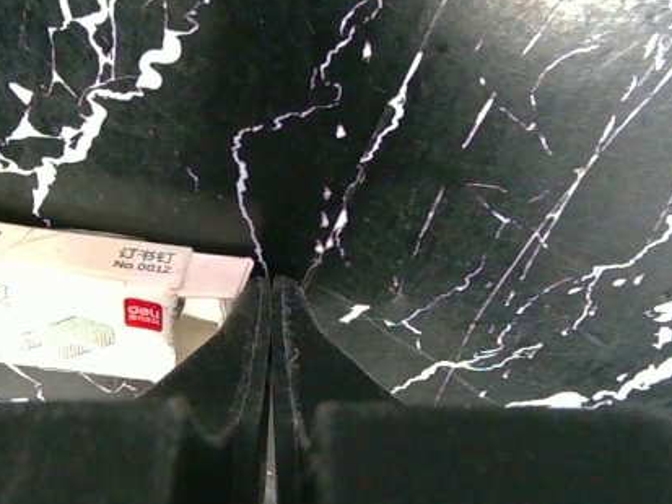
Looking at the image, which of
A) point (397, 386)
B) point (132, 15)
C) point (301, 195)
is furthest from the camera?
point (397, 386)

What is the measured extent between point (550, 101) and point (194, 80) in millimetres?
63

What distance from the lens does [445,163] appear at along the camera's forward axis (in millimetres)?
122

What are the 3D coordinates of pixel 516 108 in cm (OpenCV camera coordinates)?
(3.1, -2.5, 11.3)

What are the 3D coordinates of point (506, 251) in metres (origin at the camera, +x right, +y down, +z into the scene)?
(0.035, 0.000, 0.137)

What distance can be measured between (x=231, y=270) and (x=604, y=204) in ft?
0.25

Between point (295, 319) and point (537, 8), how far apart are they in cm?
6.5

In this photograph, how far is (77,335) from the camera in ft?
0.45

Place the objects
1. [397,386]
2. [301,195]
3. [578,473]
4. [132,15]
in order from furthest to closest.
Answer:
[397,386], [301,195], [132,15], [578,473]

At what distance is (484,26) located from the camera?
10.3cm

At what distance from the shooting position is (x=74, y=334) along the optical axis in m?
0.14

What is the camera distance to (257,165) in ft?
0.41

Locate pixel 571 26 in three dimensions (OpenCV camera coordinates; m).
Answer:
(0.037, -0.036, 0.102)

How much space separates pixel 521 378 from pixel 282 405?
0.10 metres

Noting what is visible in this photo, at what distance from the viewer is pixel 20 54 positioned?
0.363 feet

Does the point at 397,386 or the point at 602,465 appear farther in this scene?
the point at 397,386

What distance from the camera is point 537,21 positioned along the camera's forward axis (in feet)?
0.33

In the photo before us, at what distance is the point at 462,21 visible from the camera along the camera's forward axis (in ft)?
0.34

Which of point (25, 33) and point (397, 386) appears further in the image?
point (397, 386)

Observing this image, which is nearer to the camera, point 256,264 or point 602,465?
point 602,465

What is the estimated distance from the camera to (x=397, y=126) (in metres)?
0.12

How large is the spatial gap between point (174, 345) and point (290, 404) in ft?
0.21

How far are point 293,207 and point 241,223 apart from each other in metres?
0.01
